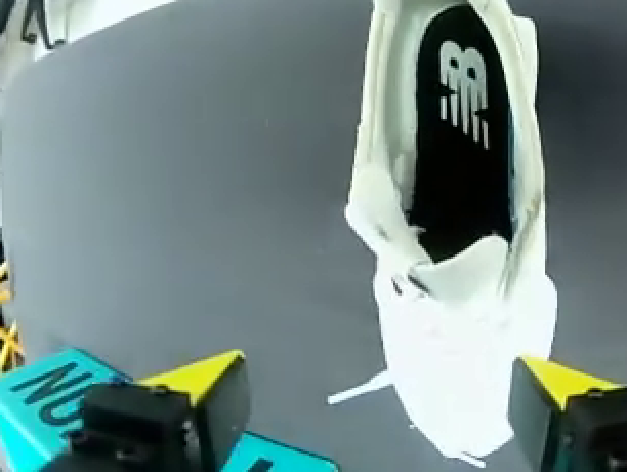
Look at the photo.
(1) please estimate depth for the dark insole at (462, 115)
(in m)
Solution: 0.212 m
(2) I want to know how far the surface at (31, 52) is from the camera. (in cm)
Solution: 191.6 cm
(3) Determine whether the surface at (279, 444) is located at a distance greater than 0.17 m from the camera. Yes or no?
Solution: yes
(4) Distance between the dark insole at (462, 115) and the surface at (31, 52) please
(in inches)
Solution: 102.2 in
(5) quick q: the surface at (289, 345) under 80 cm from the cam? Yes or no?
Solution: yes
